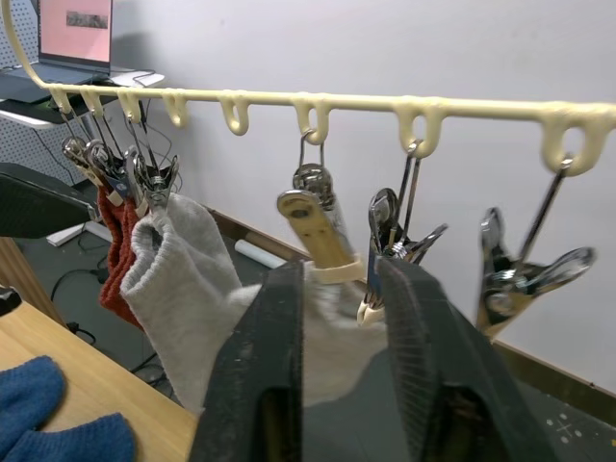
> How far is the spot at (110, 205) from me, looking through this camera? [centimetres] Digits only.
22.7
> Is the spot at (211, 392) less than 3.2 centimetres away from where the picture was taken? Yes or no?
No.
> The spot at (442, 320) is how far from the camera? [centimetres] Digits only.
7.2
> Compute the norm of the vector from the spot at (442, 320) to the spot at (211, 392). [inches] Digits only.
1.7
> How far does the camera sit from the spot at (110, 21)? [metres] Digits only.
1.092
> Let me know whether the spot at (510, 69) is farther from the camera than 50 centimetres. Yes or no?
Yes.
